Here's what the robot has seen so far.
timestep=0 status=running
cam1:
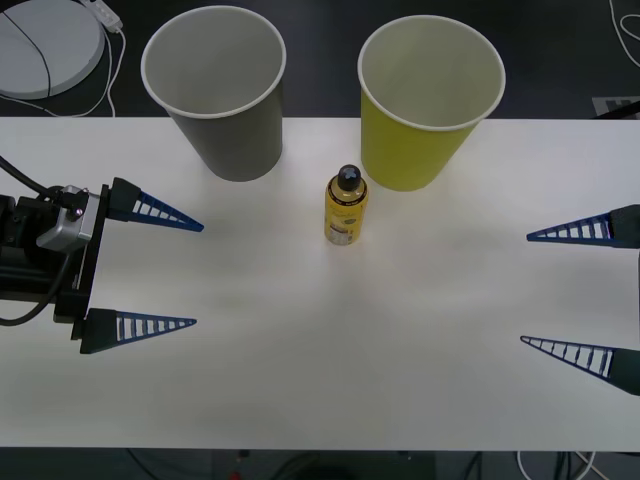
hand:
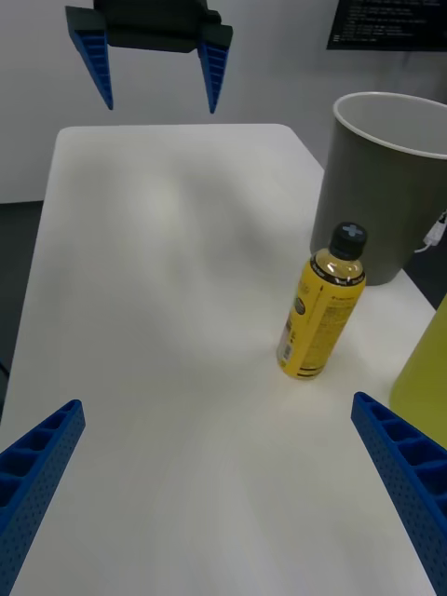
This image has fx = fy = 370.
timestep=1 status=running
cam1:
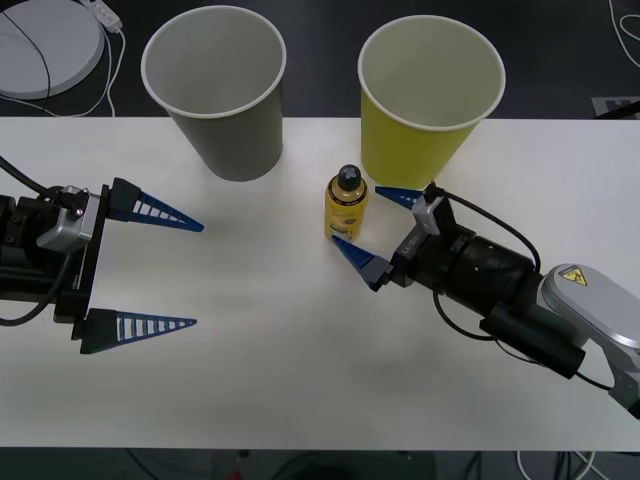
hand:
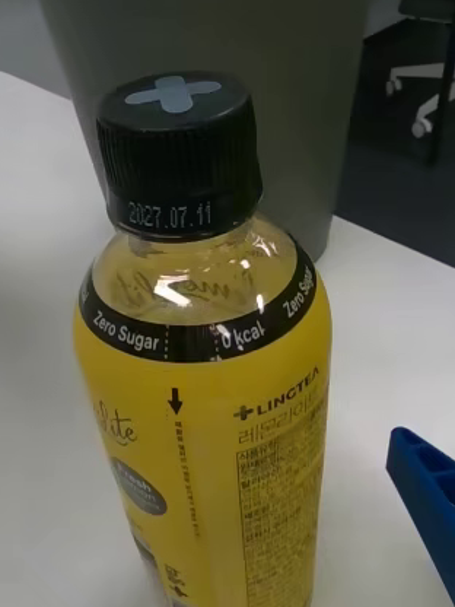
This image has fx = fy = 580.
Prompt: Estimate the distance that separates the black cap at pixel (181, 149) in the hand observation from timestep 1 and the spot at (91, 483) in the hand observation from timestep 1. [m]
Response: 0.224

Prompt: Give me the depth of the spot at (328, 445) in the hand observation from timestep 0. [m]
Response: 0.405

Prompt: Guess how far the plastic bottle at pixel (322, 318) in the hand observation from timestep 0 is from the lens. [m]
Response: 0.371

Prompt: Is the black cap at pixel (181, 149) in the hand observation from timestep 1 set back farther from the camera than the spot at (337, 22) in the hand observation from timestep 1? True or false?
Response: false

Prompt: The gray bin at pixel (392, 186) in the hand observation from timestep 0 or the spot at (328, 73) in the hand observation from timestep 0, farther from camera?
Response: spot at (328, 73) in the hand observation from timestep 0

